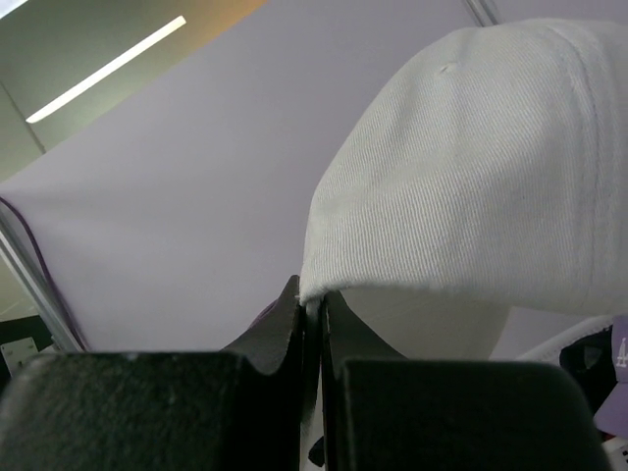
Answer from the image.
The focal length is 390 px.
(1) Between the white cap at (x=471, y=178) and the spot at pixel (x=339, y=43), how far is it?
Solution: Approximately 70.9 centimeters.
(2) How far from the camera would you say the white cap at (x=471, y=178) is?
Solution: Approximately 10.8 centimeters.
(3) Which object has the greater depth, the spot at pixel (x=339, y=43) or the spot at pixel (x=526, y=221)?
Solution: The spot at pixel (x=339, y=43).
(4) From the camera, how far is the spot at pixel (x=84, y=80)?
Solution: Approximately 158.3 centimeters.
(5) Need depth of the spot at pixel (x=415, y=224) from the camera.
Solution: Approximately 10.6 centimeters.
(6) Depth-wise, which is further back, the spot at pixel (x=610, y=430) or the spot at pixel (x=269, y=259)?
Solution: The spot at pixel (x=269, y=259).
